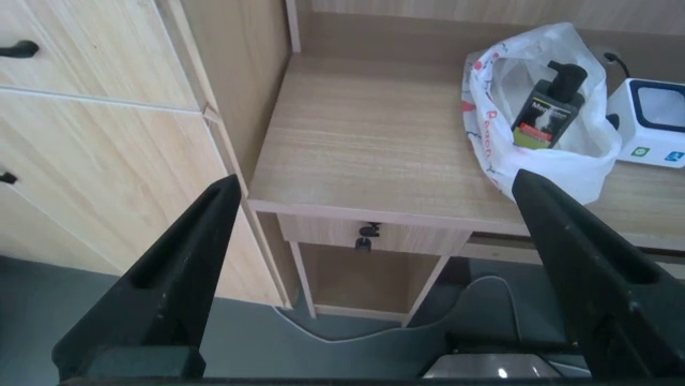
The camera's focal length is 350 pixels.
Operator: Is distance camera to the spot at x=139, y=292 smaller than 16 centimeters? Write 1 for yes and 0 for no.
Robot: 1
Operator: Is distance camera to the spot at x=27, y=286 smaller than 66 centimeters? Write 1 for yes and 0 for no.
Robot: 0
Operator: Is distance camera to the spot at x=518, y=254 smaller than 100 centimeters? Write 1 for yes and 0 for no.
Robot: 1
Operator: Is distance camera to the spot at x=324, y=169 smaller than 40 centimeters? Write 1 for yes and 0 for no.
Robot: 0
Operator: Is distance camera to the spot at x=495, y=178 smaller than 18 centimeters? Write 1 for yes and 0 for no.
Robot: 0
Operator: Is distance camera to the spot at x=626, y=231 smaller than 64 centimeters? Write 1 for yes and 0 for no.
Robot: 1
